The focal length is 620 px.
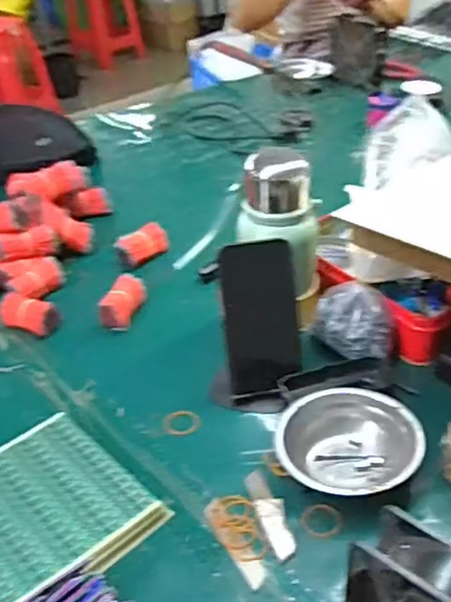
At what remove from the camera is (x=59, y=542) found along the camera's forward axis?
1.596ft

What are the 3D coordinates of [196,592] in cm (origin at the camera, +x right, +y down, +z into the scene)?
(-2.4, 23.0, 45.4)

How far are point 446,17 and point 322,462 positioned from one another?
1.522 meters

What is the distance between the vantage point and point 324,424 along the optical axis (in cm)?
55.3

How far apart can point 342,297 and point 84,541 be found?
360mm

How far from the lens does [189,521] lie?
1.683 ft

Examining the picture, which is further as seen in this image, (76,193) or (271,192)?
(76,193)

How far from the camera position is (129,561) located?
0.483m

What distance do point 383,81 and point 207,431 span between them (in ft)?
3.526

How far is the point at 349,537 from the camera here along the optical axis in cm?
48.8

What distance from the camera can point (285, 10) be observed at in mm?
1820

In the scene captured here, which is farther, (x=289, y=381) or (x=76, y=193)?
(x=76, y=193)

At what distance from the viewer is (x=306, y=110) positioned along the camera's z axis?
1.314m

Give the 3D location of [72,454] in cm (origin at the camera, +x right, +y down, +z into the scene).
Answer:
(-14.3, 14.5, 56.9)

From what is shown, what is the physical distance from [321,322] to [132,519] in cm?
29.5

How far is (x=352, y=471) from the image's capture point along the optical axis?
53.9 cm

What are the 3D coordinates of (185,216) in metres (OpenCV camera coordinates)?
(-0.060, -0.119, 1.028)

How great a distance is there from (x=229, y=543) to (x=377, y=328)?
278mm

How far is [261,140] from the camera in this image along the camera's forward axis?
4.048 ft

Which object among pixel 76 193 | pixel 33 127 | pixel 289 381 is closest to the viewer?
pixel 289 381

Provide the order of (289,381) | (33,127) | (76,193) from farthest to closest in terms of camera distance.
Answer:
(33,127), (76,193), (289,381)

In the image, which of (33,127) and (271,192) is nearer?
(271,192)

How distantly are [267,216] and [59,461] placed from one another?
1.070 ft
